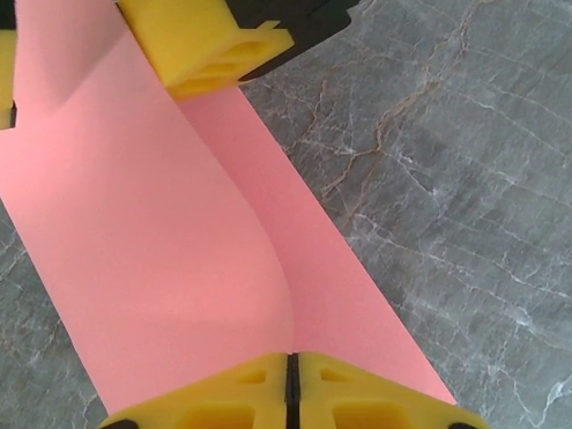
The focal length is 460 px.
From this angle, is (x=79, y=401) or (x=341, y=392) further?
(x=79, y=401)

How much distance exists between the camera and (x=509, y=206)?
14.3 cm

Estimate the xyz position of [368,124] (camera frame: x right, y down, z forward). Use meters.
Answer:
(0.028, -0.031, 0.155)

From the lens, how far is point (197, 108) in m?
0.163

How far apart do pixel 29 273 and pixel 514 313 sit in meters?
0.165

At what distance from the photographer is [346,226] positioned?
150mm

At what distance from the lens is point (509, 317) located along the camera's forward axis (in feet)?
0.450

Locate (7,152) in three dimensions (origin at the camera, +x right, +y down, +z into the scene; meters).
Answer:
(-0.092, -0.021, 0.149)

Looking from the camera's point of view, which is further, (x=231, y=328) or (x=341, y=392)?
(x=231, y=328)

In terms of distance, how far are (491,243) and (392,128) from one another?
49 millimetres

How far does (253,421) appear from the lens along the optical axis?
68 mm

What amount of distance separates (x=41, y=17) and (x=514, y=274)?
163 millimetres

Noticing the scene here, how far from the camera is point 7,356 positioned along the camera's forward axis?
16.0 cm

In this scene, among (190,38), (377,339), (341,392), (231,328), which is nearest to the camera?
(341,392)

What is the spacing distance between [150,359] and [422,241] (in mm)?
90

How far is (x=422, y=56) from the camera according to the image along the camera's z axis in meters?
0.156

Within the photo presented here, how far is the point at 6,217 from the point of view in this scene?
0.560 ft

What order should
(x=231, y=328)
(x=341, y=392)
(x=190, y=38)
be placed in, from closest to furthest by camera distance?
(x=341, y=392) < (x=190, y=38) < (x=231, y=328)

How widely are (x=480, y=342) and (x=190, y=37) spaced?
0.118 metres

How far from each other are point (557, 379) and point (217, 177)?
0.114 meters

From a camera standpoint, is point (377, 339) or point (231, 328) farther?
point (377, 339)

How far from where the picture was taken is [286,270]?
14.8 centimetres

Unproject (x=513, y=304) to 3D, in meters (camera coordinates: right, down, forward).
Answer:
(0.069, 0.027, 0.138)
